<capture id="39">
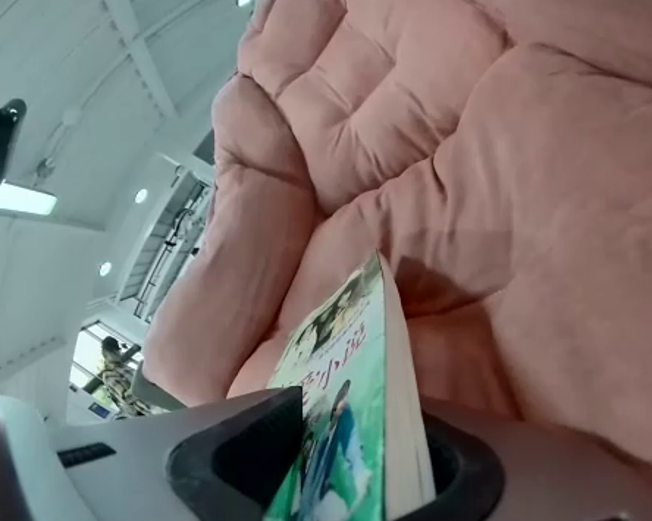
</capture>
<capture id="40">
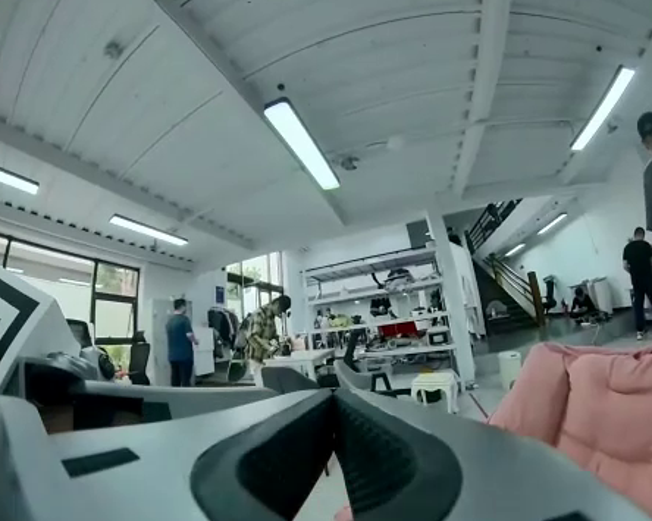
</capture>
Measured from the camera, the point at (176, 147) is 194.5 centimetres away.
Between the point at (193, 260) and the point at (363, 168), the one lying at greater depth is the point at (193, 260).
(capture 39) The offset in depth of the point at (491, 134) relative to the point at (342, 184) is -19.9 centimetres.
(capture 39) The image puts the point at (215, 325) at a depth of 25.5 centimetres.
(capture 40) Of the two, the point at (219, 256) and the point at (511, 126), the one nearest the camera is the point at (511, 126).
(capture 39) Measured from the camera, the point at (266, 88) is 41.2 centimetres away.
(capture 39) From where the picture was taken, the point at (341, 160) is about 32.9 centimetres away.
